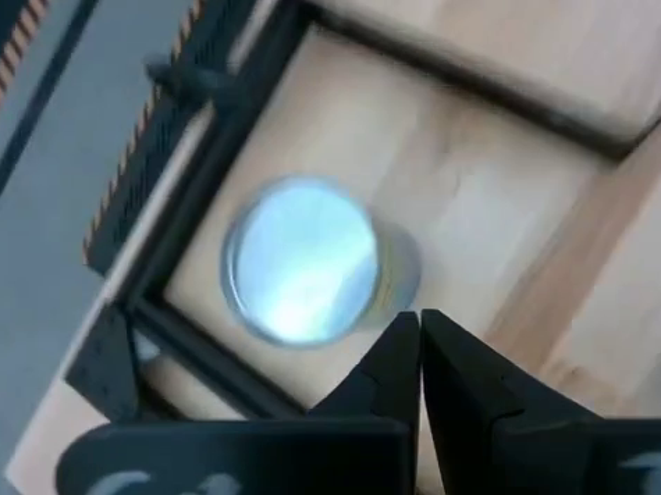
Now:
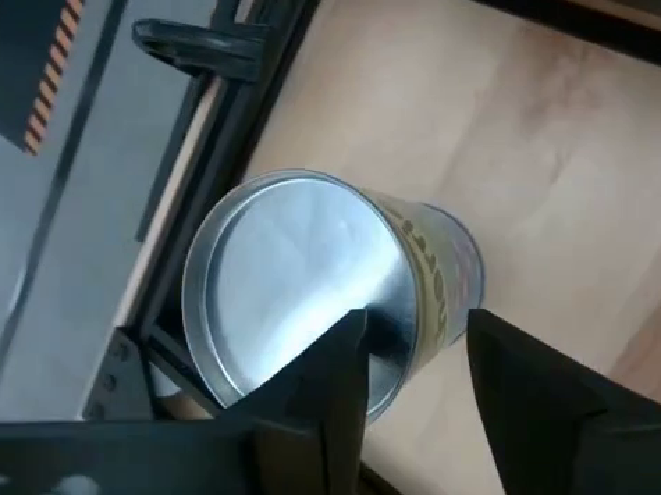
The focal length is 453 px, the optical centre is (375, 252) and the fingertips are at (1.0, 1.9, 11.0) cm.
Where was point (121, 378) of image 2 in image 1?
[106, 344]
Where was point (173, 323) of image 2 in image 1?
[156, 295]
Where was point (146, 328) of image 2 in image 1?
[132, 302]
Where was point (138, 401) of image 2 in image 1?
[121, 363]
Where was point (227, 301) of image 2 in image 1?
[247, 263]
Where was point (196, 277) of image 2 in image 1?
[226, 245]
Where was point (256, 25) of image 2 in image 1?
[244, 74]
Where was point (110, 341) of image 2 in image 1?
[99, 313]
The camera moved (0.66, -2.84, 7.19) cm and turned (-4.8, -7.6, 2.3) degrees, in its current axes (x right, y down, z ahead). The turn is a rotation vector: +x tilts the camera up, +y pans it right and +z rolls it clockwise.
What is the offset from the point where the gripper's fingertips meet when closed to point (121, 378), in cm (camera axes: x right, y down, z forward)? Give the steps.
Same point in image 1: (106, 344)
Lens distortion: small
Without the rotation = (106, 344) rotated by (4.8, 7.6, -2.3) degrees = (187, 309)
Parallax in y = 309 - 378 = -69 px
Pixels from centre = 309 - 252 = 57 px
Depth = (focal length * move down - pixels from centre * move ahead) / parallax = (453 * (-2.84) - 57 * 7.19) / (-69) = (-1286.52 - 409.83) / (-69) = -1696.35 / (-69) = 24.6 cm
Right of the camera ~ -14.0 cm
Down from the camera ~ 7.0 cm
Offset = (right, down, depth) - fingertips = (-14.0, 7.0, 24.6) - (1.0, 1.9, 11.0) = (-15.0, 5.1, 13.6) cm
Between the fingers? no
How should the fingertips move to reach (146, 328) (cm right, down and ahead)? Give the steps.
Same point in image 1: (132, 302)
Lens distortion: small
Without the rotation = (132, 302) rotated by (4.8, 7.6, -2.3) degrees = (207, 270)
Parallax in x = 207 - 146 = 61 px
Pixels from centre = 207 - 375 = -168 px
Depth = (focal length * move right - pixels from centre * move ahead) / parallax = (453 * 0.66 - (-168) * 7.19) / 61 = (298.98 - (-1207.92)) / 61 = 1506.9 / 61 = 24.7 cm
Right of the camera ~ -12.6 cm
Down from the camera ~ 4.2 cm
Offset = (right, down, depth) - fingertips = (-12.6, 4.2, 24.7) - (1.0, 1.9, 11.0) = (-13.6, 2.3, 13.7) cm
Between the fingers? no
